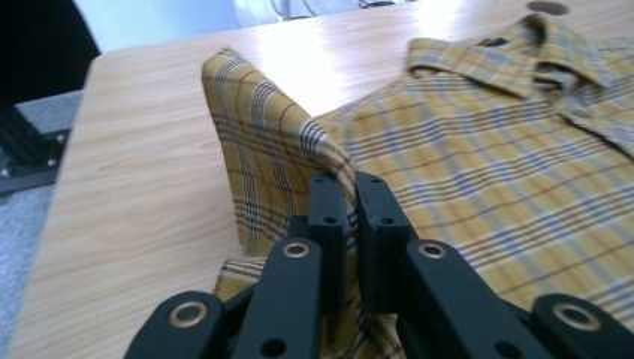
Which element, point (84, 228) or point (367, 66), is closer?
point (84, 228)

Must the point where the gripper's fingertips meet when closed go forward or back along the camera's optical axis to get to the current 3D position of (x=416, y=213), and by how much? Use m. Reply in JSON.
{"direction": "forward", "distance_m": 0.079}

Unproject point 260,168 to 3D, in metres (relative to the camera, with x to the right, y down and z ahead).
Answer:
(-0.027, -0.006, 0.158)

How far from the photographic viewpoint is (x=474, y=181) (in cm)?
21.6

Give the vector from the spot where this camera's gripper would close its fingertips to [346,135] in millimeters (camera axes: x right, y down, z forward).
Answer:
(11, -38, 113)

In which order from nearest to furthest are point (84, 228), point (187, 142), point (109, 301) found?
point (109, 301) → point (84, 228) → point (187, 142)

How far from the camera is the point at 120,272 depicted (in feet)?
0.599

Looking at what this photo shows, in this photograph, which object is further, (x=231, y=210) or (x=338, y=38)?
(x=338, y=38)

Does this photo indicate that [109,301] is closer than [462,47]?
Yes

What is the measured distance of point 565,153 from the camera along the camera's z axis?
0.755 ft

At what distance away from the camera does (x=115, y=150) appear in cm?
25.2

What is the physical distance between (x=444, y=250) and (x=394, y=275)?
1.4 cm

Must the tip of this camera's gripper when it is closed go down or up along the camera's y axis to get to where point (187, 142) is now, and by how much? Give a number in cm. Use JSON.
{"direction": "up", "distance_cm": 3.6}

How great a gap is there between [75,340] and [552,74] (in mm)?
371

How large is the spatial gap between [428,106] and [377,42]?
5.84 inches

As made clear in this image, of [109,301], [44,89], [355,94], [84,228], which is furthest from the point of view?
[44,89]

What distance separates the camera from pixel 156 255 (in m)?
0.190

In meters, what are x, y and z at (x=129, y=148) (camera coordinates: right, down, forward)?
(-0.147, -0.024, 0.254)

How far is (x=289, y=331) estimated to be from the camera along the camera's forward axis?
0.163 ft

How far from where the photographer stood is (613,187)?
207mm

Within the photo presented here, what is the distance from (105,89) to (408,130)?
0.289m

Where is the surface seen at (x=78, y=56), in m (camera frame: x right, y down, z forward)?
(-0.756, -0.392, 1.019)

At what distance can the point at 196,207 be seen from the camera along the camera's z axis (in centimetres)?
21.2

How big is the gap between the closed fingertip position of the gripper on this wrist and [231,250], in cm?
10.3

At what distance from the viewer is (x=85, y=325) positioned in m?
0.164

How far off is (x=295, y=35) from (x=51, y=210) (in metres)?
0.292

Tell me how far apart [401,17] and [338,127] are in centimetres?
25.4
